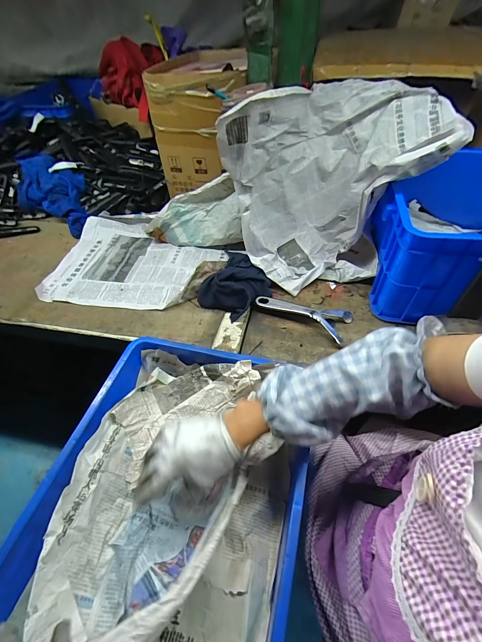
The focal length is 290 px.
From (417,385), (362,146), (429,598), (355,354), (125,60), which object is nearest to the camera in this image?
(429,598)

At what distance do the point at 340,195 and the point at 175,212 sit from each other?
0.409m

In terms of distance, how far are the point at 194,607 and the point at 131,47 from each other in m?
1.432

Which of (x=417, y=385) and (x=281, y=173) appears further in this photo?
(x=281, y=173)

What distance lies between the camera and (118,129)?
1051mm

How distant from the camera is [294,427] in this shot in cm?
33.6

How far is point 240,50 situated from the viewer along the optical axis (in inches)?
33.21

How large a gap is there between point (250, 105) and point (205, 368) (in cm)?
45.4

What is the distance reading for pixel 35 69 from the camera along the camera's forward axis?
4.462 ft

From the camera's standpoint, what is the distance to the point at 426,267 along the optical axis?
493 mm

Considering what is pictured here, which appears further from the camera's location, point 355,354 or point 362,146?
point 362,146

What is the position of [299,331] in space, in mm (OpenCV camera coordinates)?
(118, 22, 587)

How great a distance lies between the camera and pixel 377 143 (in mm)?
573

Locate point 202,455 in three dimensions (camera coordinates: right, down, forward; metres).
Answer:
(-0.047, 0.162, 0.350)

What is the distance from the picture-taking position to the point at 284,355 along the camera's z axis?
21.67 inches

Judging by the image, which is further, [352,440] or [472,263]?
[352,440]

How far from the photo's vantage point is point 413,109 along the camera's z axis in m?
0.565

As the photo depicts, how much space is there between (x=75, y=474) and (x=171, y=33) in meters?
1.473

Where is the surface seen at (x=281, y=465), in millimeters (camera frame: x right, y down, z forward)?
(63, 227, 454)

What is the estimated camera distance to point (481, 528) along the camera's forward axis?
0.195 m

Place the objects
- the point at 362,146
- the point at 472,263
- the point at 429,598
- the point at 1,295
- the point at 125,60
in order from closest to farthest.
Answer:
1. the point at 429,598
2. the point at 472,263
3. the point at 362,146
4. the point at 1,295
5. the point at 125,60

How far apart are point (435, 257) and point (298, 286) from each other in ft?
0.852

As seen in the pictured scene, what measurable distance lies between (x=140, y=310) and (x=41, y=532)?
1.330 ft
